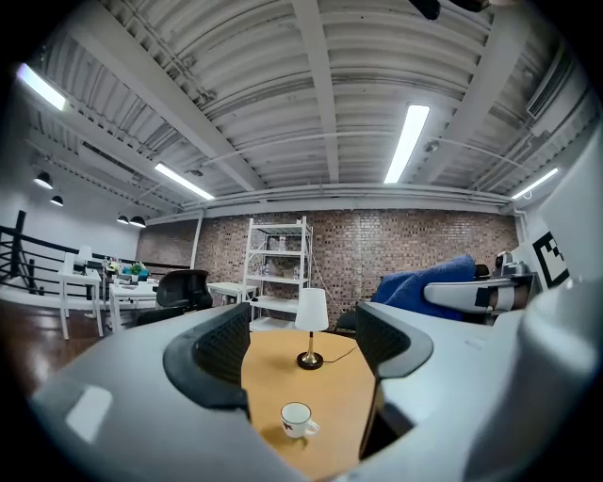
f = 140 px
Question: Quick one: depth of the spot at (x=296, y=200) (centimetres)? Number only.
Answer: 281.9

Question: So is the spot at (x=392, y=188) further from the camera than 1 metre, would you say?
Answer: Yes

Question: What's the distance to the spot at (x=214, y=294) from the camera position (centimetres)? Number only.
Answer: 284.6

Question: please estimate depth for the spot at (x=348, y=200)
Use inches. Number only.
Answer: 102.0

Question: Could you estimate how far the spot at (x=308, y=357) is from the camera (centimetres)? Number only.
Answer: 55.7

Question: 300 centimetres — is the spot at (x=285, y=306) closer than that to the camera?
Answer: Yes

